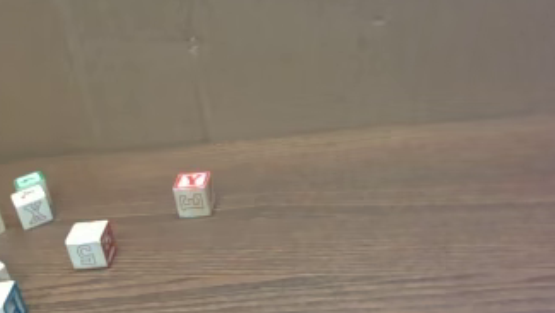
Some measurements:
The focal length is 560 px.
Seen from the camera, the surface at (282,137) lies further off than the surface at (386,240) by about 0.20 m.
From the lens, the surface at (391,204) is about 0.48 m away.
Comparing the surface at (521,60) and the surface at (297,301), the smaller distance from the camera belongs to the surface at (297,301).
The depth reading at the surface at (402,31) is 0.58 m.
